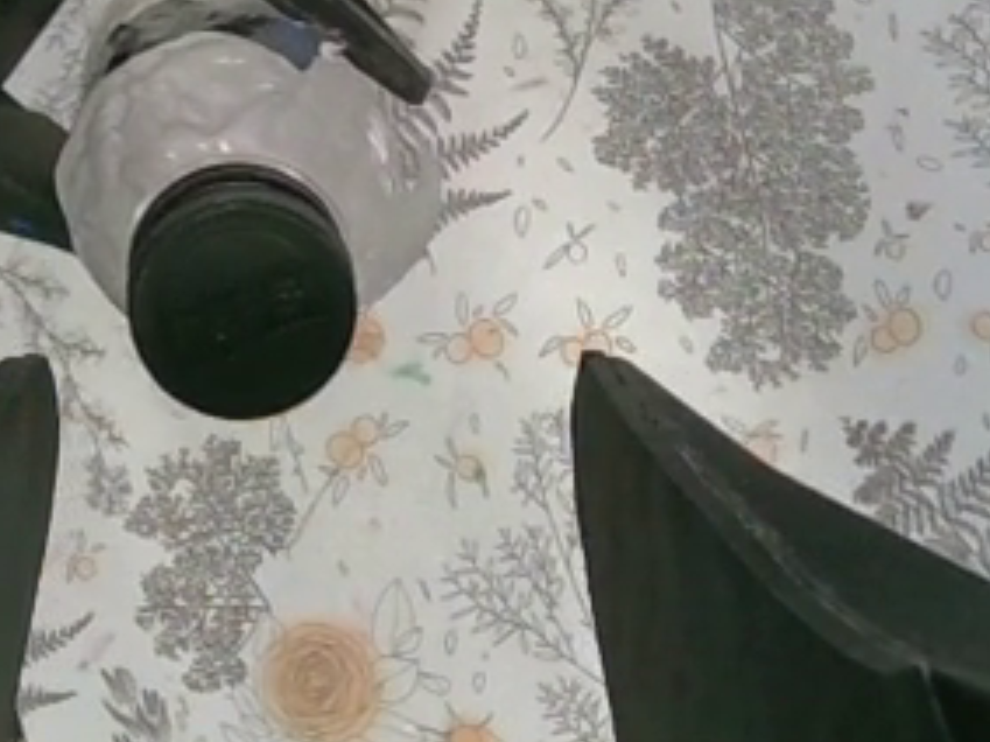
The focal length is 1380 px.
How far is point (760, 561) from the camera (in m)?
0.088
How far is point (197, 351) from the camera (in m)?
0.175
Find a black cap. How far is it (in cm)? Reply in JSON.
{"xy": [243, 278], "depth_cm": 17.4}
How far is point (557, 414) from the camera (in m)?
0.454
